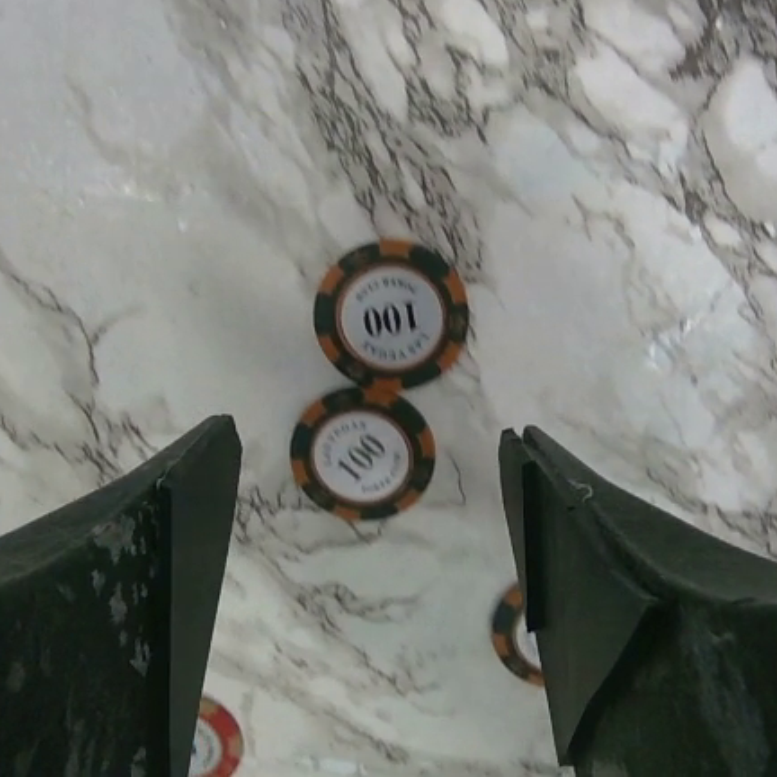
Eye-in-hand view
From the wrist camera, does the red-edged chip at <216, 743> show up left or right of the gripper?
Hmm, left.

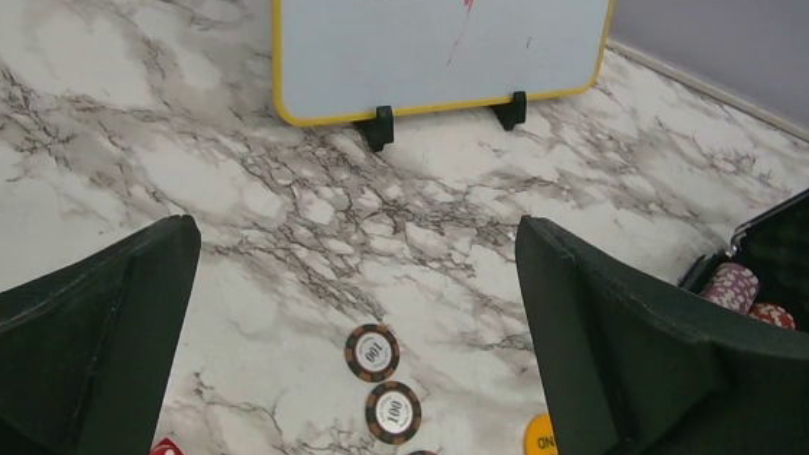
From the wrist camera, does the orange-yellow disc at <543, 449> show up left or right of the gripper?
Hmm, right.

